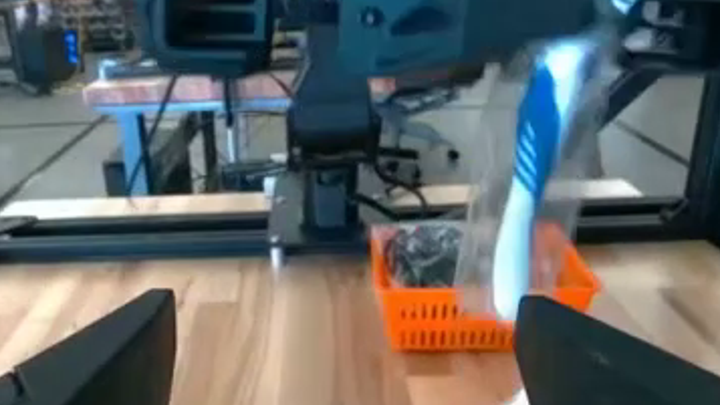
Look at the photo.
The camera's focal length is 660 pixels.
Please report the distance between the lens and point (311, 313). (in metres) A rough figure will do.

around 0.55 metres

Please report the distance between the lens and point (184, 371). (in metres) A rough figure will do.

around 0.47 metres

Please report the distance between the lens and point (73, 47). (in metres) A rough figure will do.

around 4.91 metres

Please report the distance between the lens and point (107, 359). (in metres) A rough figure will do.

around 0.07 metres

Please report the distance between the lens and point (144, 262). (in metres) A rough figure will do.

around 0.64 metres

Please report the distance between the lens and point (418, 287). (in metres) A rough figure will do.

around 0.48 metres

